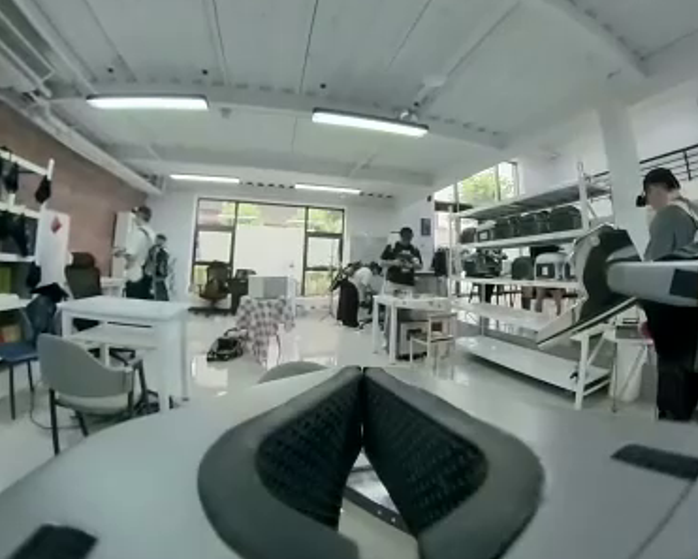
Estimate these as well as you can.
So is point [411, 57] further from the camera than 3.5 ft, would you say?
yes
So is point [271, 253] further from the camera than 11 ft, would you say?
yes
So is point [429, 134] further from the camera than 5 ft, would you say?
yes
